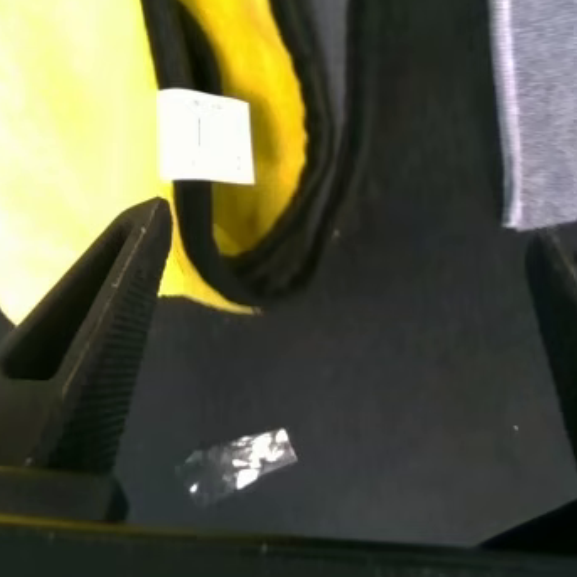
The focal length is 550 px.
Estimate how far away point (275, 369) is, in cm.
26.2
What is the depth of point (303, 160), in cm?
20.6
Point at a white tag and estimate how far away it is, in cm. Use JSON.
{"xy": [206, 133], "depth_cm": 14.3}
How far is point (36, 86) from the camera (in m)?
0.163
